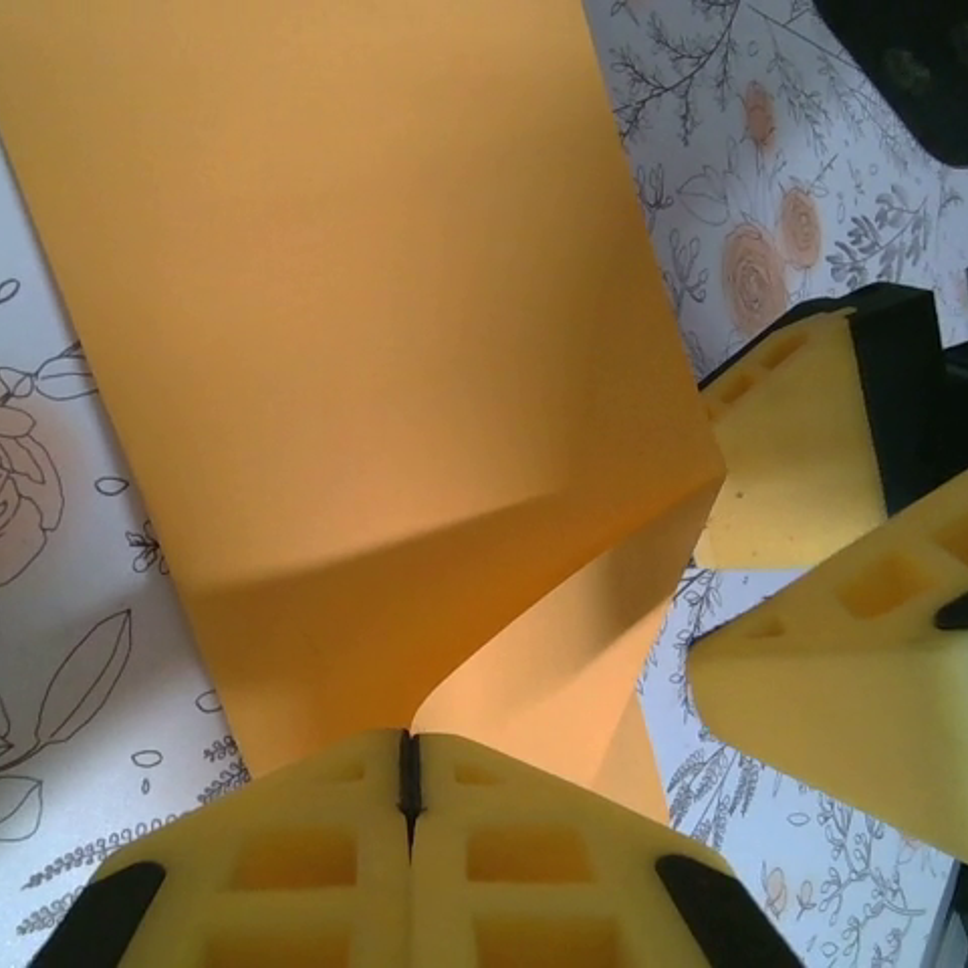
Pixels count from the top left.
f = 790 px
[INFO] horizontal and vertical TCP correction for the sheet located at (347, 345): left by 1.0 centimetres; up by 3.5 centimetres
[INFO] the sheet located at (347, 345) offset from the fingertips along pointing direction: 5.9 centimetres
